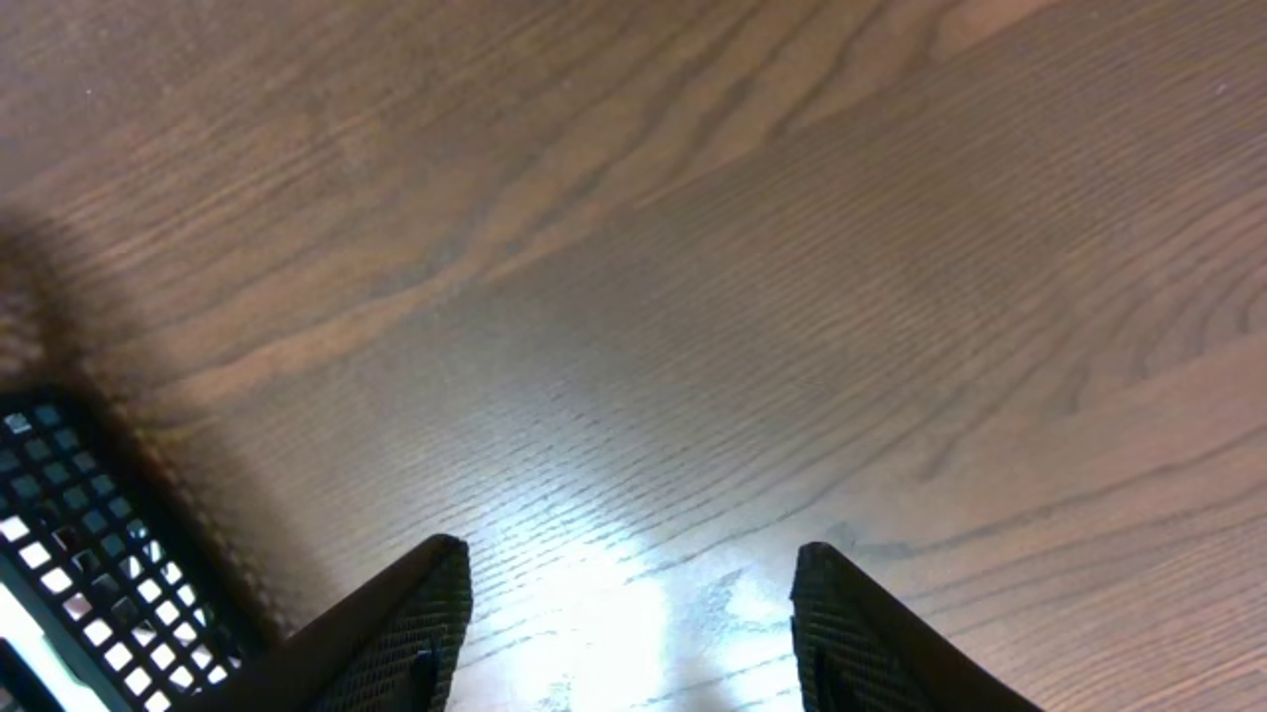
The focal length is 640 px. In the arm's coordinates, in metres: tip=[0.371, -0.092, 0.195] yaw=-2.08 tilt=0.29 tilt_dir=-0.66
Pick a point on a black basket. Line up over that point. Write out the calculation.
Black basket: pixel (107, 574)
Spot straight below the gripper: (610, 364)
Gap right in the picture ≈ -0.204 m
Gap up in the picture ≈ -0.078 m
Picture right, in the arm's axes = (cos(yaw), sin(yaw)) = (cos(-2.08), sin(-2.08)) = (-0.487, -0.873)
Picture up, in the arm's axes = (-sin(yaw), cos(yaw)) = (0.873, -0.487)
Move = gap right · picture right + gap up · picture up = -0.204 · (-0.487, -0.873) + (-0.078) · (0.873, -0.487) = (0.031, 0.216) m
Target = tip + move = (0.371, -0.092) + (0.031, 0.216) = (0.402, 0.124) m
Length of the move = √(0.031² + 0.216²) = 0.218 m
Lined up before the move (within 0.02 m)? 0.218 ≥ 0.02, so no
